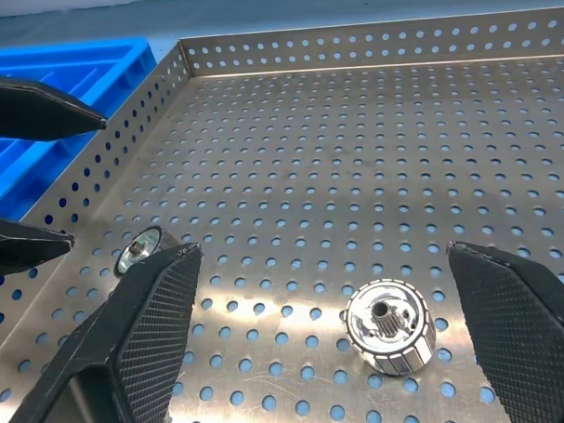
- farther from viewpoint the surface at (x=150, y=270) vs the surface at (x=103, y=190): surface at (x=103, y=190)
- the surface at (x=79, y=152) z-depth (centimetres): 26.6
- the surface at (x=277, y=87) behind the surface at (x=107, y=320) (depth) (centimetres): 32.5
